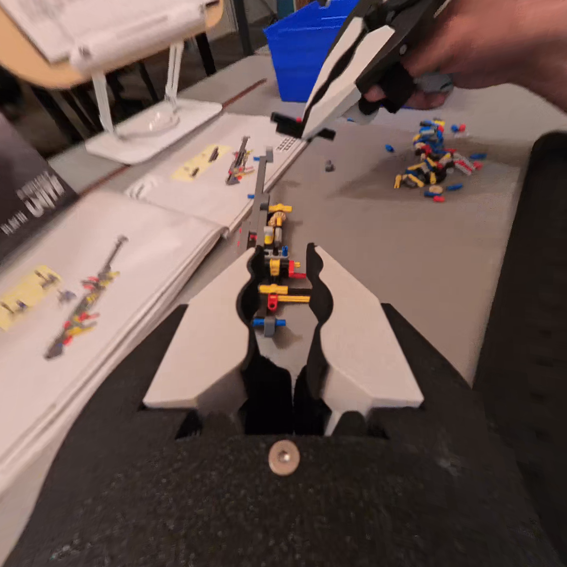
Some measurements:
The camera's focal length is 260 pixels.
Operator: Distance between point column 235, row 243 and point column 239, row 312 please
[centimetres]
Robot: Just about 19.4 cm.
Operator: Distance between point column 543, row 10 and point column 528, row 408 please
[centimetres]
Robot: Just about 28.8 cm.
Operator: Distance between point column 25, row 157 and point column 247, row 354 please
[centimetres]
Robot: Just about 42.1 cm.
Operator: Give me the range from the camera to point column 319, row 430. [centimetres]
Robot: 16.5 cm.
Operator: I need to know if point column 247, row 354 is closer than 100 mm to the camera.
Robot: yes
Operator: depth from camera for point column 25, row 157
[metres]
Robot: Roughly 0.315 m.
